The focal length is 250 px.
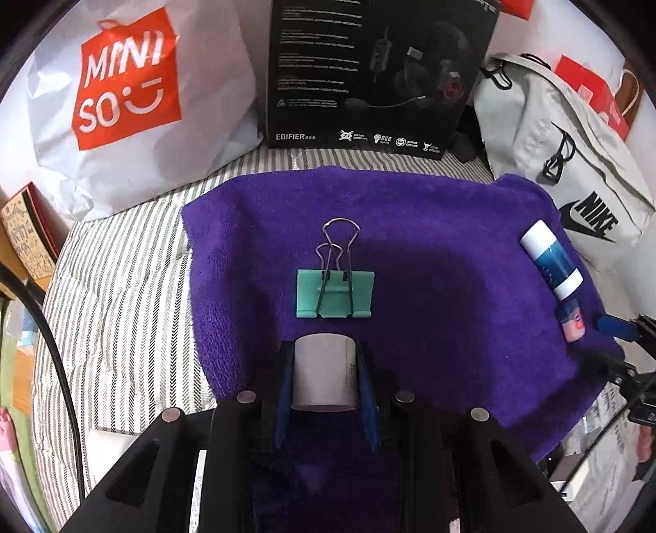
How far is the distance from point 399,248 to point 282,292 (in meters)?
0.087

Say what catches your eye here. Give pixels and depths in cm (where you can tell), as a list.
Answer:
- purple towel [431, 254]: 17.1 cm
- grey Nike bag [566, 164]
- white Miniso bag [135, 94]
- green binder clip [334, 293]: 13.3 cm
- black headset box [377, 74]: 16.5 cm
- grey cylinder [324, 373]: 9.7 cm

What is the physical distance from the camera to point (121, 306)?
0.132 metres

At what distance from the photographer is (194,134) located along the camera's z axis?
0.144 metres

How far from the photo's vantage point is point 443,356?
0.134m

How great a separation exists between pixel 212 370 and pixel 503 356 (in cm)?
17.4

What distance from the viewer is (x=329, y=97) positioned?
0.185m

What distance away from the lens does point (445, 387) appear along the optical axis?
12.4cm

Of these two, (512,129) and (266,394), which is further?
(512,129)

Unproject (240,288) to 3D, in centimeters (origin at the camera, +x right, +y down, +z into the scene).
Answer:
(-4.1, 0.2, 12.0)

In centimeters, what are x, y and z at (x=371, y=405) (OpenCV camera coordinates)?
(1.6, 4.1, 7.8)

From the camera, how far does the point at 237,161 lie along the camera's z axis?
21.6 cm

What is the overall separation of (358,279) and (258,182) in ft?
0.289

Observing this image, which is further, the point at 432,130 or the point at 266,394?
the point at 432,130

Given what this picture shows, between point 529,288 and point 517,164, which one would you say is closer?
point 529,288

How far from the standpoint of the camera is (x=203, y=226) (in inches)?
5.10

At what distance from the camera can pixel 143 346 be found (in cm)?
12.2

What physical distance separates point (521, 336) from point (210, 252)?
0.710 feet
